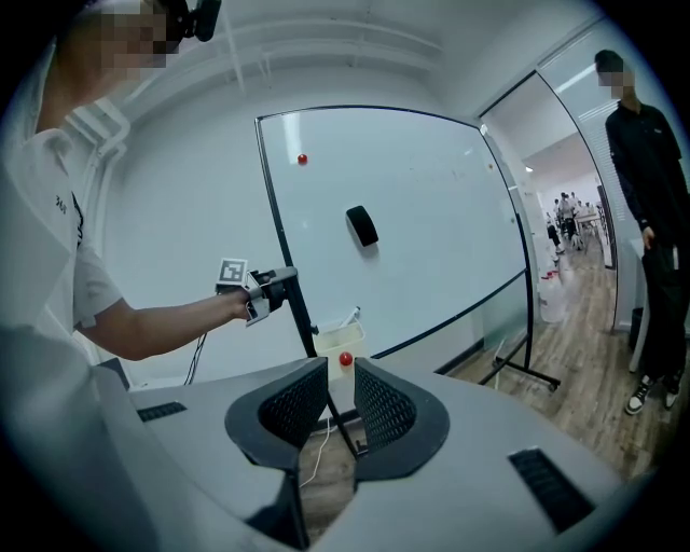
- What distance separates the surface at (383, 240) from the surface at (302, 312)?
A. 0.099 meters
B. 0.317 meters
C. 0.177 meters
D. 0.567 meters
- B
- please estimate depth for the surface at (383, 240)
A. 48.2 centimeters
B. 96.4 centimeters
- A
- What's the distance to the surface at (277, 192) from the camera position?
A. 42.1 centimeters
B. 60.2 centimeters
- A
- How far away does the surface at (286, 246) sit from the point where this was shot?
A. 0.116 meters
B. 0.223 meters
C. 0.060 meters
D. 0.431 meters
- D
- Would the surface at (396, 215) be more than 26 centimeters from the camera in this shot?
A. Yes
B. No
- A
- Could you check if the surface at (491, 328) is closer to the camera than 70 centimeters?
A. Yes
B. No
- B
